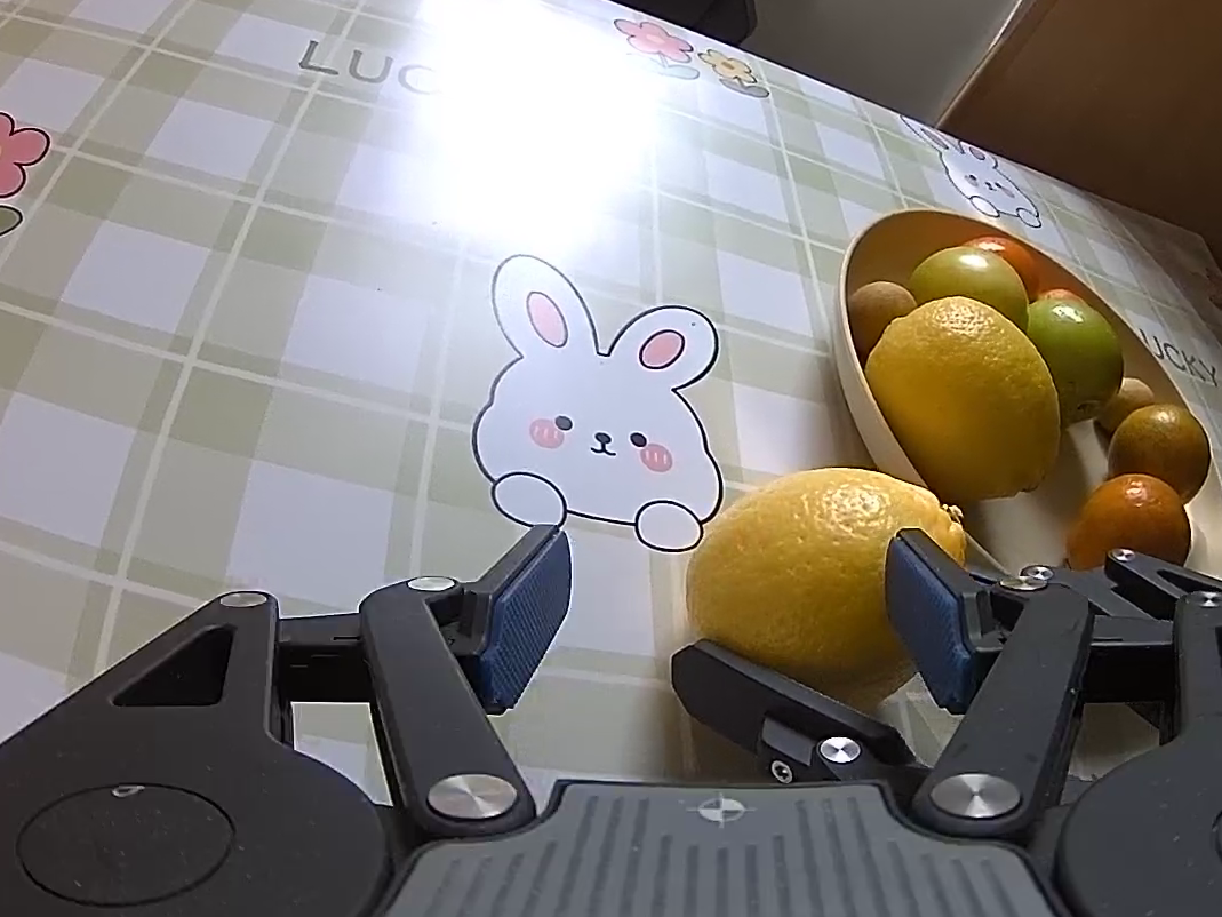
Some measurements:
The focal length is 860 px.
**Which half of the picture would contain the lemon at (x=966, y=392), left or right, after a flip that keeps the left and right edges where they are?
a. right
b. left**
a

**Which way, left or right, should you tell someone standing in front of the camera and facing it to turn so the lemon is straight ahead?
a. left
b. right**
a

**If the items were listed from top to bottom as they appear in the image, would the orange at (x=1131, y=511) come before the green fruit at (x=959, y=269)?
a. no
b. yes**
a

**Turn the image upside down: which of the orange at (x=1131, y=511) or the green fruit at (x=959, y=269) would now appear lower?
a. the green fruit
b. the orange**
a

